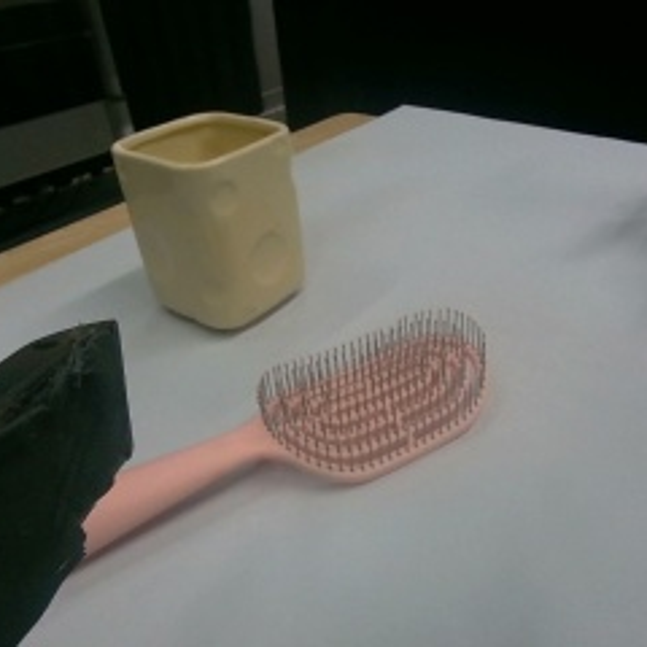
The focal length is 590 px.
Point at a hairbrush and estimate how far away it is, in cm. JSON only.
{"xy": [362, 405], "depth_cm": 29.2}
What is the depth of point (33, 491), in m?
0.066
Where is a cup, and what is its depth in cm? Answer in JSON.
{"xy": [203, 171], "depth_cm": 30.0}
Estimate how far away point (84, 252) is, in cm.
46.7
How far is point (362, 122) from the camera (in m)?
0.766
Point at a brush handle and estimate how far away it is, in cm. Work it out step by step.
Pixel: (157, 483)
Opposite edges: (160, 457), (182, 500)
Span in the image = sqrt((182 - 160)^2 + (500 - 457)^2) = 48 px
Real span: about 2.1 cm
Depth = focal length * real span / span in the image = 590 * 2.1 / 48 = 25.8 cm
